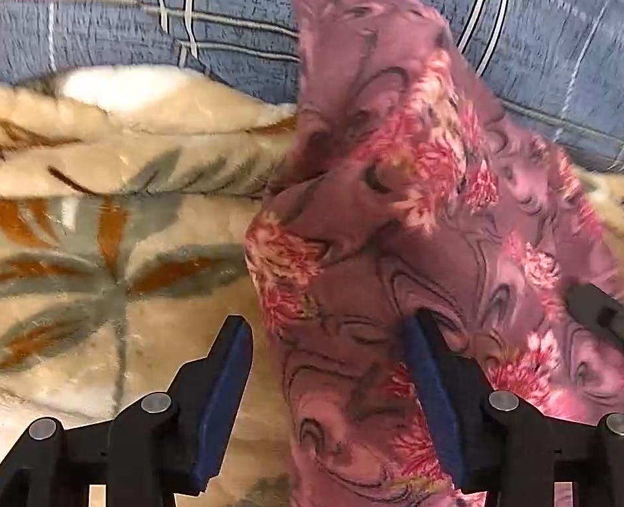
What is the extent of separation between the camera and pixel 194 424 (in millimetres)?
78

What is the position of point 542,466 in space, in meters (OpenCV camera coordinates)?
(0.041, 0.040, 0.059)

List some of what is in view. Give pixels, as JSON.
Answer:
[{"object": "purple floral garment", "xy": [422, 179]}, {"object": "cream leaf-print blanket", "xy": [27, 232]}]

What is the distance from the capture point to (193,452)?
0.07 meters

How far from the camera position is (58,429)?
7.0cm

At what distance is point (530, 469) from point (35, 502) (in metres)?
0.09

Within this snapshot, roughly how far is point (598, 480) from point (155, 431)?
0.295 feet

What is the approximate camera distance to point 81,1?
0.24 metres

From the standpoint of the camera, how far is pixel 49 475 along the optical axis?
5.8 cm

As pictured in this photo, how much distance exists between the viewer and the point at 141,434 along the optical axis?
0.07 metres

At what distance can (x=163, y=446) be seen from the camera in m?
0.07

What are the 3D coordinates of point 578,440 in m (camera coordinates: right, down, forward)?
(0.057, 0.042, 0.068)

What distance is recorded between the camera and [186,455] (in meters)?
0.07
